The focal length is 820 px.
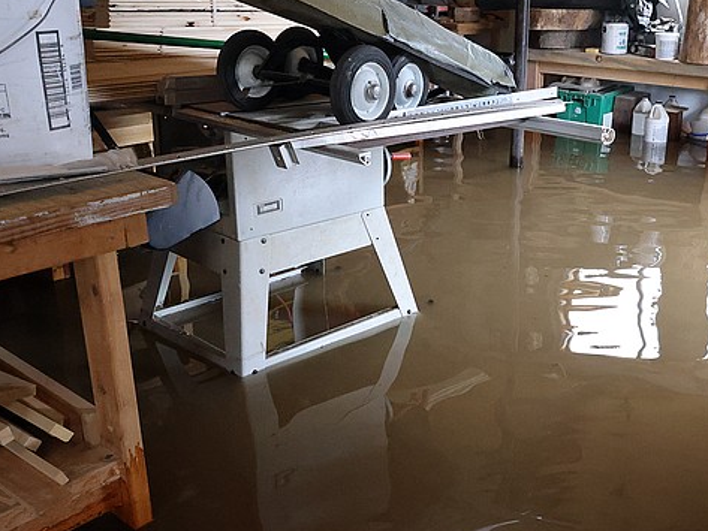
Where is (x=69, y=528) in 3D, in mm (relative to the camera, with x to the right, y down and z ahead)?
(-516, 494, 1682)

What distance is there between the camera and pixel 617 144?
5.49m

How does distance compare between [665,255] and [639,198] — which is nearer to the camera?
[665,255]

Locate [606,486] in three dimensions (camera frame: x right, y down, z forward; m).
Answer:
(0.60, 0.52, 1.86)

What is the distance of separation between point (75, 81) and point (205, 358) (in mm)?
1202

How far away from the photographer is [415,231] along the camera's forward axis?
372 centimetres

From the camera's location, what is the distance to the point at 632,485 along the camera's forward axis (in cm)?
185

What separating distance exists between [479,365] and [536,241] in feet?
3.97

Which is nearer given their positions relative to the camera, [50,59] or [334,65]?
[50,59]

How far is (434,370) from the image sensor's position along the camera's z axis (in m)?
2.45

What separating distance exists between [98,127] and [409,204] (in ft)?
6.52

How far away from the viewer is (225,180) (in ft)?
7.89

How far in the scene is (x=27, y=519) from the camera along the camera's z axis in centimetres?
156

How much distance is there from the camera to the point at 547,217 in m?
3.85

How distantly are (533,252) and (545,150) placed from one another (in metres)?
2.07

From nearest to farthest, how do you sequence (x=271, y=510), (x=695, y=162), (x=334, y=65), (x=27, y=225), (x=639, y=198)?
(x=27, y=225) → (x=271, y=510) → (x=334, y=65) → (x=639, y=198) → (x=695, y=162)

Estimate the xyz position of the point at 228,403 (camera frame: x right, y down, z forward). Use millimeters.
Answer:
(-321, 371, 2333)

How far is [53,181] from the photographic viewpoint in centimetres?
147

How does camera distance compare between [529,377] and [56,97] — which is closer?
[56,97]

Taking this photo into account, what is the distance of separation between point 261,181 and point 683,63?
11.8ft

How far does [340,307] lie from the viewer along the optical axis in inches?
116

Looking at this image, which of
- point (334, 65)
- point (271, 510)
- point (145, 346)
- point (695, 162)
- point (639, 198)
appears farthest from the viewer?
point (695, 162)

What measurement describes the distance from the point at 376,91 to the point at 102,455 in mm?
1081
